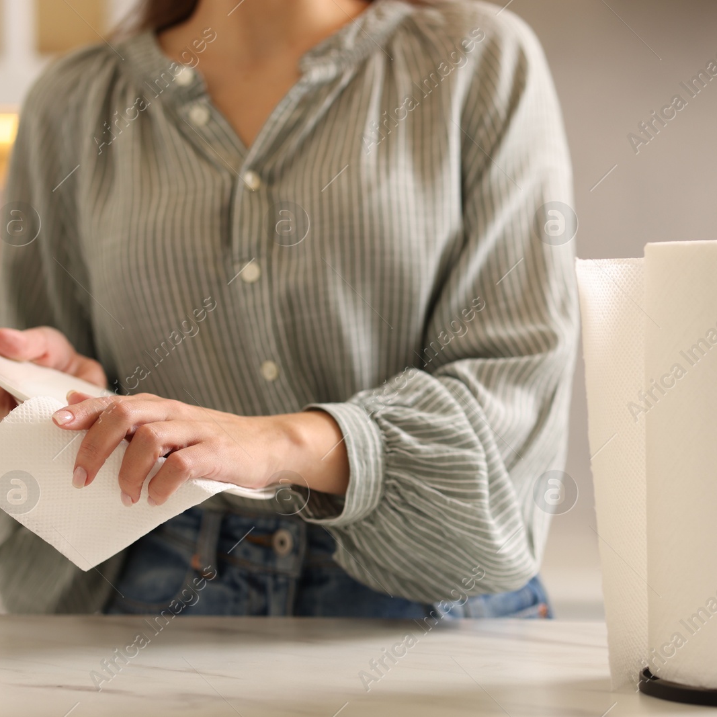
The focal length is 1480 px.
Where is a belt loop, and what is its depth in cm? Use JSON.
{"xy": [207, 544], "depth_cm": 109.0}
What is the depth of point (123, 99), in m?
1.192
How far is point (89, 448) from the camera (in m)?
0.827
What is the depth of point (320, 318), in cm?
109.9
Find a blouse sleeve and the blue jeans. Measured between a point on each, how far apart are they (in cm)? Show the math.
Blouse sleeve: pixel (475, 361), depth: about 104.8 cm
Blue jeans: pixel (272, 575), depth: about 107.8 cm
Difference across the image: about 21.4 cm
Depth difference = 107.8 - 104.8 = 3.0 cm
Straight-line distance = sqrt(difference across the image^2 + depth difference^2) = sqrt(21.4^2 + 3.0^2) = 21.6 cm
